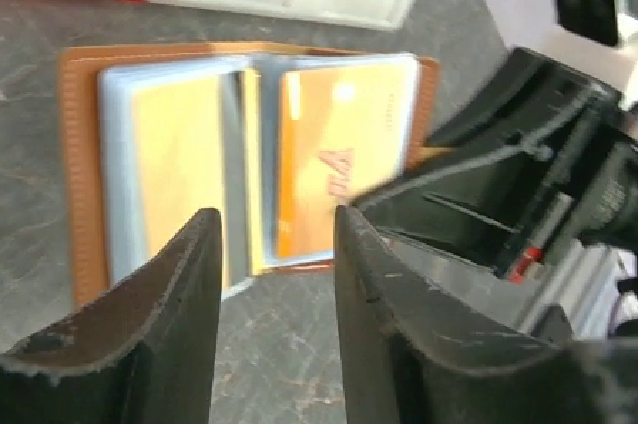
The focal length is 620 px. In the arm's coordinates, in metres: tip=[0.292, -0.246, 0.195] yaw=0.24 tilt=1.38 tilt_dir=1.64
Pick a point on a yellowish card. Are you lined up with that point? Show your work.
Yellowish card: at (343, 103)
Going straight down, the gripper lands at: (19, 318)
Gap right in the image: about 0.063 m
Gap up in the image: about 0.070 m
Image right, in the arm's axes = (cos(yaw), sin(yaw)) = (cos(0.24), sin(0.24)) = (0.971, 0.238)
Image up, in the arm's axes = (-sin(yaw), cos(yaw)) = (-0.238, 0.971)
Move = gap right * image right + gap up * image up = 0.063 * (0.971, 0.238) + 0.070 * (-0.238, 0.971) = (0.045, 0.083) m
New position = tip + move = (0.292, -0.246) + (0.045, 0.083) = (0.337, -0.163) m
Distance to move = sqrt(0.045^2 + 0.083^2) = 0.094 m
Lined up (within 0.02 m)? 0.094 >= 0.02, so no
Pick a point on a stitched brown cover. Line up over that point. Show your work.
Stitched brown cover: at (84, 60)
Going straight down, the gripper lands at: (19, 318)
Gap right in the image: about -0.035 m, after correcting for the viewing angle (in raw pixels, the point is right of the landing spot)
Gap up in the image: about 0.057 m
Image right, in the arm's axes = (cos(yaw), sin(yaw)) = (cos(0.24), sin(0.24)) = (0.971, 0.238)
Image up, in the arm's axes = (-sin(yaw), cos(yaw)) = (-0.238, 0.971)
Move = gap right * image right + gap up * image up = -0.035 * (0.971, 0.238) + 0.057 * (-0.238, 0.971) = (-0.048, 0.047) m
New position = tip + move = (0.292, -0.246) + (-0.048, 0.047) = (0.244, -0.199) m
Distance to move = sqrt((-0.048)^2 + 0.047^2) = 0.067 m
Lined up to begin with (within 0.02 m)? 0.067 >= 0.02, so no
